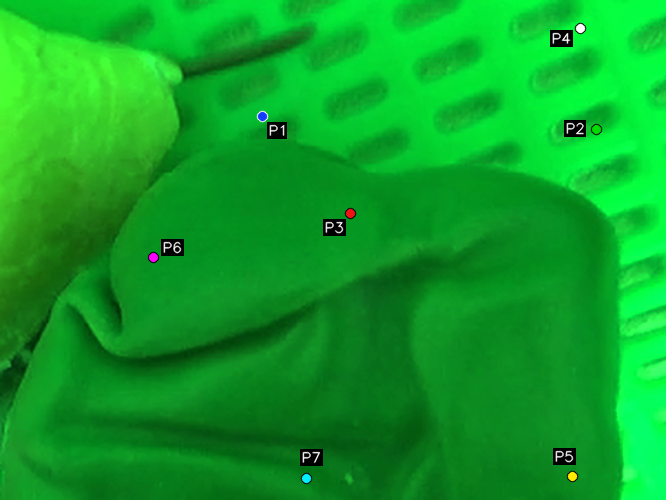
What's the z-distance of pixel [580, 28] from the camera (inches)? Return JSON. {"value_in": 4.1}
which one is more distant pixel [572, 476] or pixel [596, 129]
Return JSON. {"value": "pixel [596, 129]"}
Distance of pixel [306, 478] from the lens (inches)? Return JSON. {"value_in": 2.9}
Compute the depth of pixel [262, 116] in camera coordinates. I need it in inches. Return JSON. {"value_in": 4.3}
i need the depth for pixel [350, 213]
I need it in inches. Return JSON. {"value_in": 3.2}
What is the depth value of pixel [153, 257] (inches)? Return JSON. {"value_in": 3.1}
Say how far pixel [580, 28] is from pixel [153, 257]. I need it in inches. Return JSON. {"value_in": 2.3}
